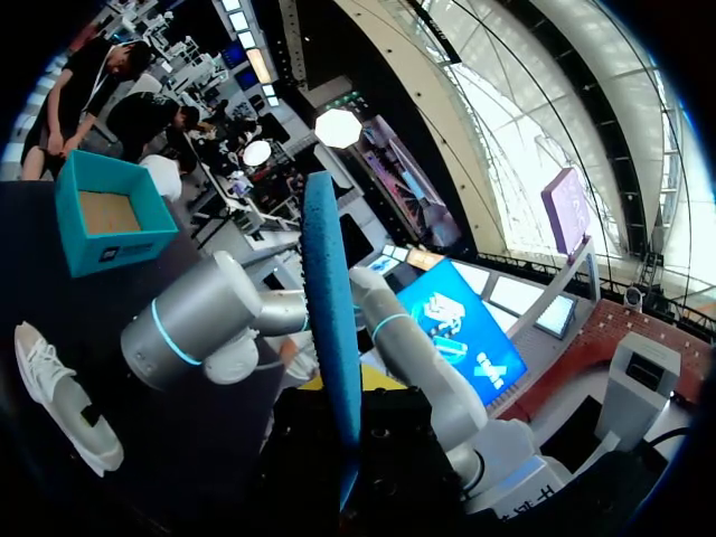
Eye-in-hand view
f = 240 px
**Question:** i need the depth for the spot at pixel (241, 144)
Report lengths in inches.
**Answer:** The camera is 121.7 in from the spot at pixel (241, 144).

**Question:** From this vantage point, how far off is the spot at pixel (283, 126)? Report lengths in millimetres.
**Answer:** Somewhere near 5514 mm.

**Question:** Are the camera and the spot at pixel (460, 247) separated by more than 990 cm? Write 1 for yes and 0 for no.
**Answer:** 0

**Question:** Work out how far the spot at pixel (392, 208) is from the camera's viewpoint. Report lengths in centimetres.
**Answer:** Somewhere near 650.7 cm.

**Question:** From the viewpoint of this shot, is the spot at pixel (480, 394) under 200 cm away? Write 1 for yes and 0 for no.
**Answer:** 1

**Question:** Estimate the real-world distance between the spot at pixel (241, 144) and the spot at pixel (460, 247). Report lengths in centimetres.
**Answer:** ~588.4 cm

